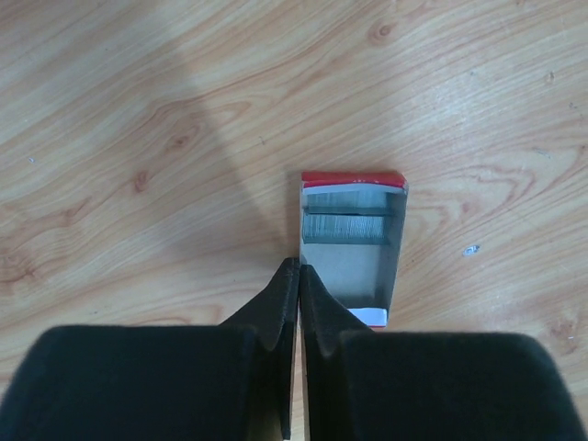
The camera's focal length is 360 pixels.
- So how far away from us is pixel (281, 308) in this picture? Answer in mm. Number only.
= 93
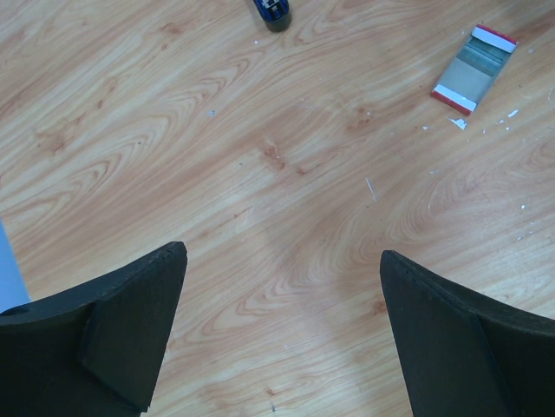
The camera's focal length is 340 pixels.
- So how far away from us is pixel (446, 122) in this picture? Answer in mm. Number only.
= 294
